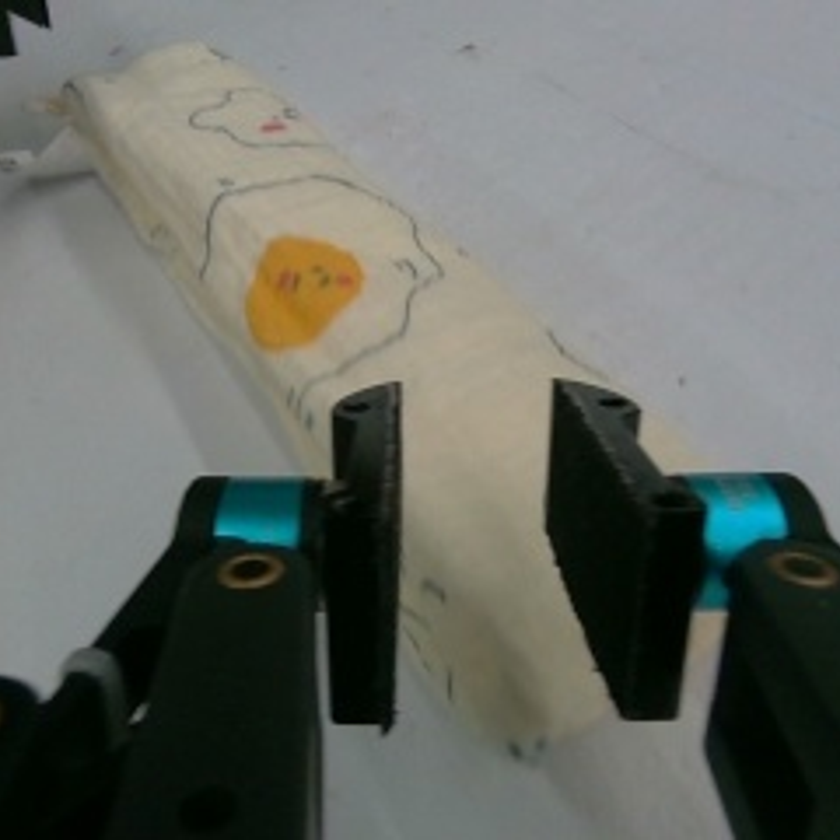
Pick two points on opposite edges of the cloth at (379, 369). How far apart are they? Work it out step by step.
Actual size ~ 6.9 cm
Endpoints: (287, 430), (501, 291)
Size in the image = sqrt((501 - 287)**2 + (430 - 291)**2) = 255 px
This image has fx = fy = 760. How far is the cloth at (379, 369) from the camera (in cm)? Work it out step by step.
Distance from the camera = focal length * actual size / size in the image = 760 * 6.9 / 255 = 20.6 cm
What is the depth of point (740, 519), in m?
0.075
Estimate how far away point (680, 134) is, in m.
0.248
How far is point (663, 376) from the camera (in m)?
0.193
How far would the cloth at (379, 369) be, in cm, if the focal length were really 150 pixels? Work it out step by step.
Distance from the camera = focal length * actual size / size in the image = 150 * 6.9 / 255 = 4.1 cm
